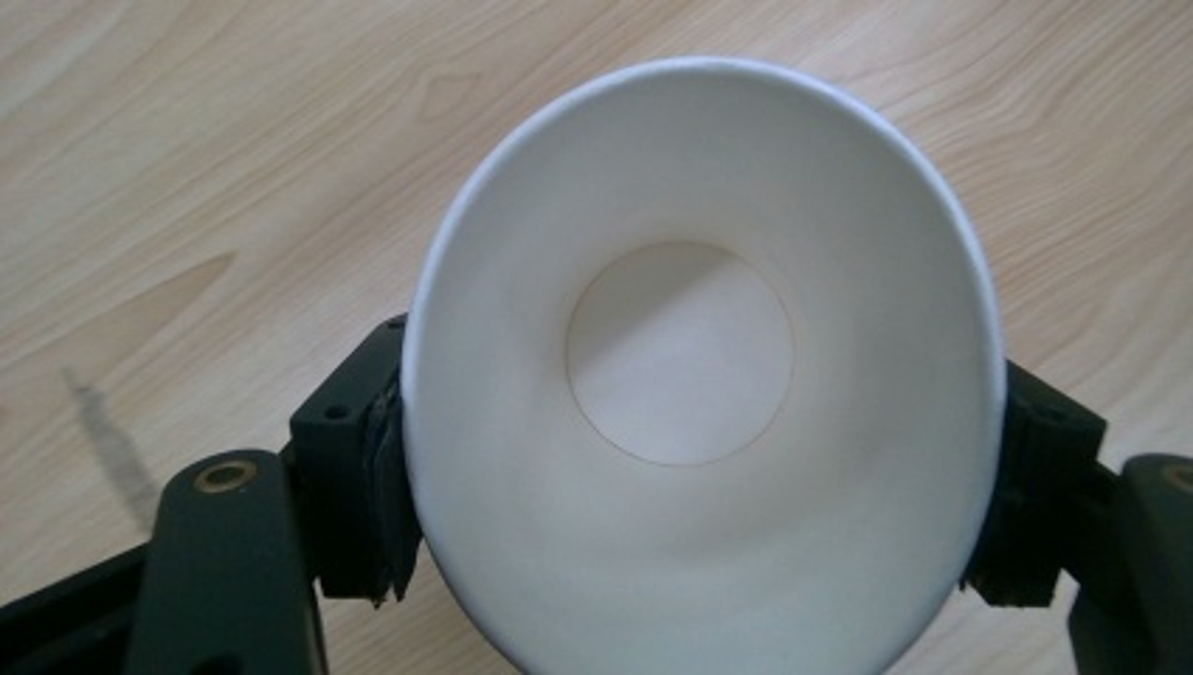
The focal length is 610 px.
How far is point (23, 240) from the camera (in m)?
0.167
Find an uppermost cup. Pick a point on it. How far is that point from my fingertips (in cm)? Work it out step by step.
Where the fingertips would meet: pixel (650, 348), depth: about 11.2 cm
Uppermost cup: pixel (614, 414), depth: about 14.4 cm
Ahead = object depth - fingertip depth = 14.4 - 11.2 = 3.2 cm
Right of the fingertips: about -0.6 cm
Down from the fingertips: about 1.6 cm
Distance = sqrt(ahead^2 + right^2 + down^2) = sqrt(3.2^2 + (-0.6)^2 + 1.6^2) = 3.6 cm
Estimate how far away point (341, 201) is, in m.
0.167
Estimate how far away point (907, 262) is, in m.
0.082
